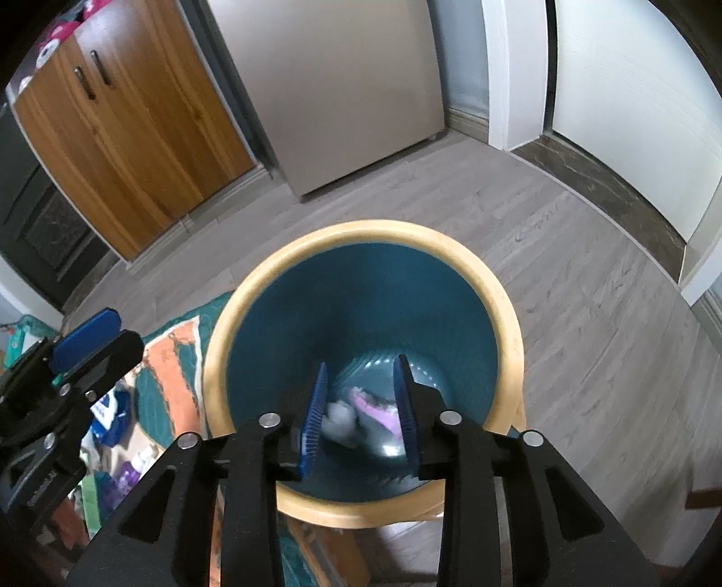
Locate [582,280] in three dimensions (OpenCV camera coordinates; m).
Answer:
(0.461, -0.039, 0.445)

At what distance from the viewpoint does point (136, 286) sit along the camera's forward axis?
0.797 metres

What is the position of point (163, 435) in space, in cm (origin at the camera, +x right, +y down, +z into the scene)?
(-21.7, 14.9, 22.0)

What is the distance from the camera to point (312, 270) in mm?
284

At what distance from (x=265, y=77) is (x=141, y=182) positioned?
51.4 cm

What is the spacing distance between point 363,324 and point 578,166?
889mm

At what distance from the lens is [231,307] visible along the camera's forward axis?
0.246 m

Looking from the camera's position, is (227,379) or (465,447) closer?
(465,447)

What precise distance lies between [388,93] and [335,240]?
0.619m

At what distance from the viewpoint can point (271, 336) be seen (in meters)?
0.288

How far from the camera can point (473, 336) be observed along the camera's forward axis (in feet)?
0.791

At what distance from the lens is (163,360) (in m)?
0.270

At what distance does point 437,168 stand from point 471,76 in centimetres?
35.5

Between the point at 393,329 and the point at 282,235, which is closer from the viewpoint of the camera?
the point at 393,329

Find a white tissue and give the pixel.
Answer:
[340,417]

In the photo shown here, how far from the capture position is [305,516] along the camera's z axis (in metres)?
0.137

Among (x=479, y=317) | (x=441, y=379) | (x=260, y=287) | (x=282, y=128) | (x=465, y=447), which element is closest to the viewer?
(x=465, y=447)

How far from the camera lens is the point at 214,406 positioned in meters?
0.194
